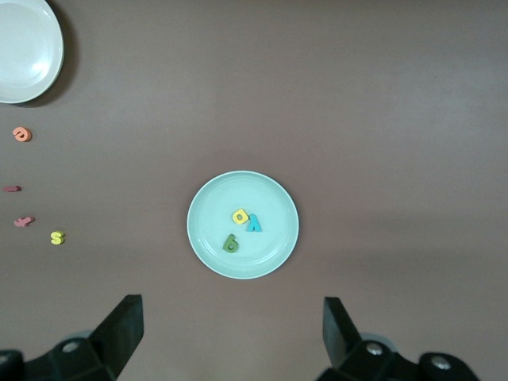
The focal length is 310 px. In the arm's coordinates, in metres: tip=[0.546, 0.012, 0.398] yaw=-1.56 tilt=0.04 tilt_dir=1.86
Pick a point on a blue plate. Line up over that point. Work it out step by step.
Blue plate: pixel (252, 192)
Going straight down, the gripper lands at: (257, 196)
Gap right in the image ≈ -0.008 m
Gap up in the image ≈ 0.008 m
Image right, in the arm's axes = (cos(yaw), sin(yaw)) = (cos(-1.56), sin(-1.56)) = (0.011, -1.000)
Image up, in the arm's axes = (-sin(yaw), cos(yaw)) = (1.000, 0.011)
Move = gap right * image right + gap up * image up = -0.008 * (0.011, -1.000) + 0.008 * (1.000, 0.011) = (0.008, 0.008) m
Target = tip + move = (0.546, 0.012) + (0.008, 0.008) = (0.554, 0.020) m
Distance to move = sqrt(0.008^2 + 0.008^2) = 0.011 m
Lined up before the move (within 0.02 m)? 0.011 < 0.02, so yes
